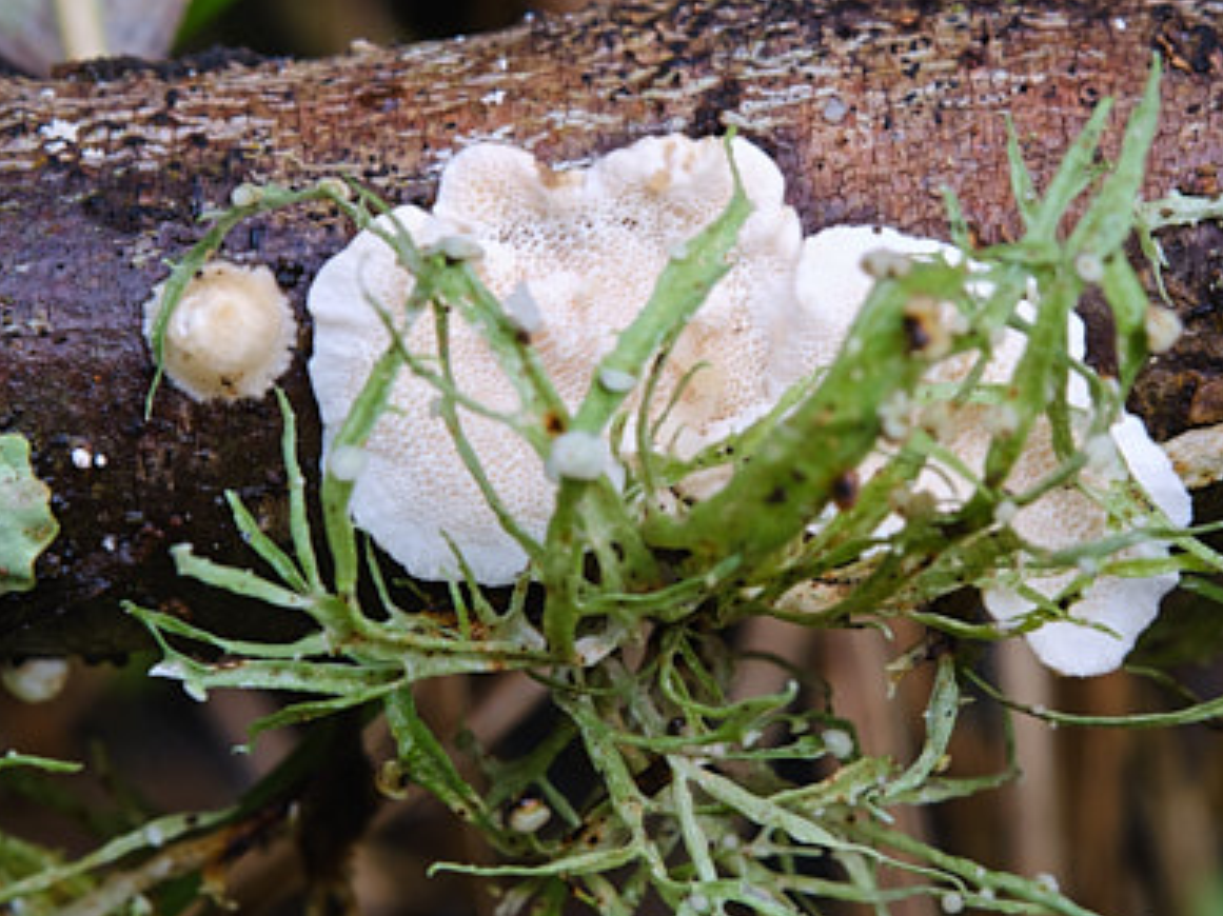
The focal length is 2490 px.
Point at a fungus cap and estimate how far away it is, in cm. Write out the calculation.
Position in the image: (570, 333)
Edge pixels: (355, 484), (778, 175)
Size in pixels = √((778 − 355)² + (484 − 175)²) = 524 px
Real size ≈ 2.1 cm
Depth = focal length × real size / size in pixels = 2490 × 2.1 / 524 = 10.0 cm
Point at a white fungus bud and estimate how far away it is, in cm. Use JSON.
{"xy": [225, 333], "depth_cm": 10.1}
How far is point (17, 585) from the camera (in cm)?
10.4
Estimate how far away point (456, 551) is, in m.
0.10
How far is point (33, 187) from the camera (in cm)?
10.7
